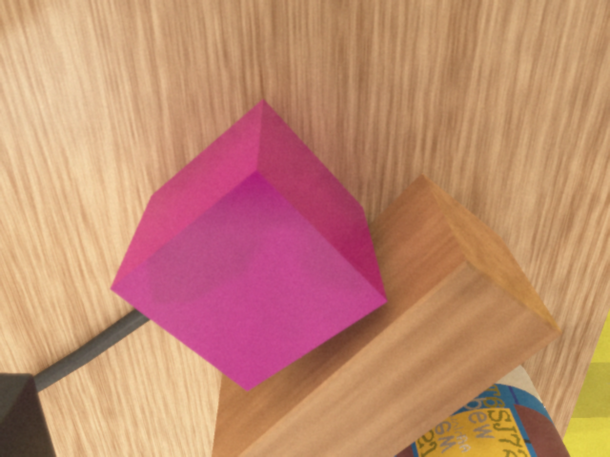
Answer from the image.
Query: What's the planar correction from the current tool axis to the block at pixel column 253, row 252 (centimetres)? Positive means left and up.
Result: 1.9, 1.3
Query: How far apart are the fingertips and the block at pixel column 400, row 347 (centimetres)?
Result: 3.9
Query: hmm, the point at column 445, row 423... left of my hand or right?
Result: right
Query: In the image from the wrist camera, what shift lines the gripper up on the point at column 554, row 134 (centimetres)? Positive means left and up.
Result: -5.6, 2.2
